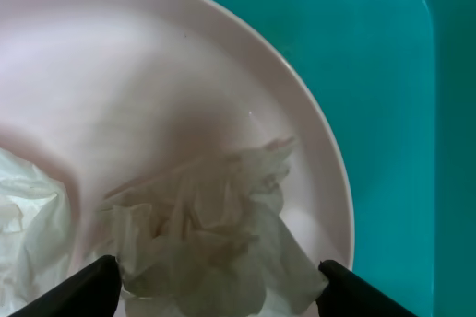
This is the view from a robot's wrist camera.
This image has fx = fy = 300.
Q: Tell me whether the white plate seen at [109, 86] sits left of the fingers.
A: yep
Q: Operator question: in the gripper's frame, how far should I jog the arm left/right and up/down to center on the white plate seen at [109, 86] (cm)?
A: left by 3.7 centimetres, then up by 5.2 centimetres
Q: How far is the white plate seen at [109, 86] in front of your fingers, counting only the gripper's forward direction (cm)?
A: about 3.4 centimetres
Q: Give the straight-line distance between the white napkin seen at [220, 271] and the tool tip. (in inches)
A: about 0.2 inches
